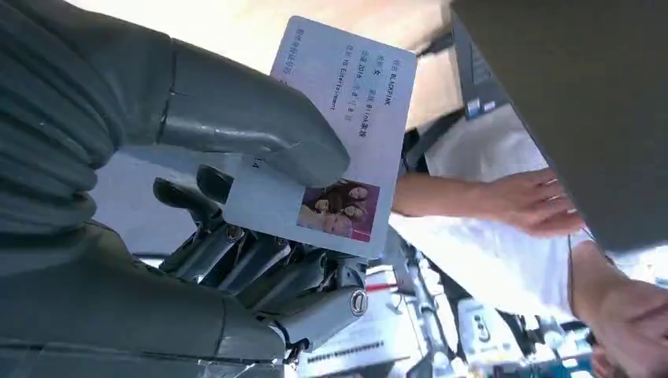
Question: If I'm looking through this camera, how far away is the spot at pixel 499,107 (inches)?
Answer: about 20.6 inches

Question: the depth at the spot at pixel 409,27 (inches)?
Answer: about 13.1 inches

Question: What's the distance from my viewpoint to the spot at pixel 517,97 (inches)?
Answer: about 9.3 inches

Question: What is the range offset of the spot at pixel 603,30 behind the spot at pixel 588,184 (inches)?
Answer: about 1.5 inches

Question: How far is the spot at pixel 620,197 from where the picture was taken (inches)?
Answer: about 7.1 inches

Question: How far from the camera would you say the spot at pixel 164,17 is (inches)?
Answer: about 10.4 inches

